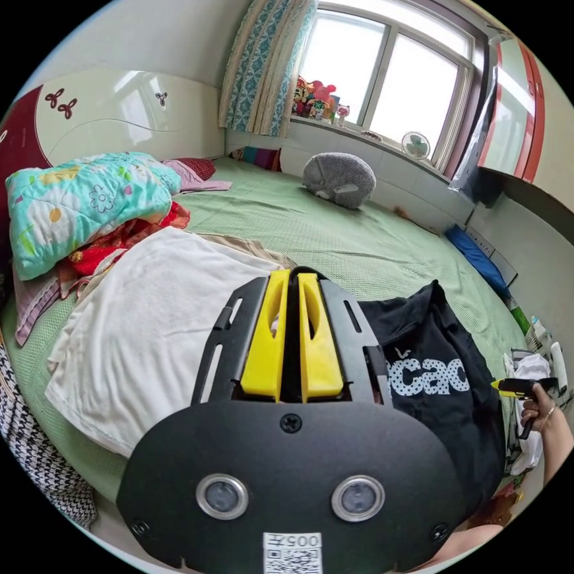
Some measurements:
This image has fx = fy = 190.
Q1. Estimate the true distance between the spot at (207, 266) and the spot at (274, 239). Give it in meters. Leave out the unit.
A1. 0.310

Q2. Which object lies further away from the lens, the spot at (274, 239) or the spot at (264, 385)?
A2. spot at (274, 239)

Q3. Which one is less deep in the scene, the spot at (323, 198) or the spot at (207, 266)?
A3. spot at (207, 266)

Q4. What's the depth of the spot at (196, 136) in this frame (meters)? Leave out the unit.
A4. 0.898

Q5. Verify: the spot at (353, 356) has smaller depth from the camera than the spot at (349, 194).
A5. Yes.

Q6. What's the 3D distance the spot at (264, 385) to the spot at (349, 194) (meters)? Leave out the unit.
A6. 1.110

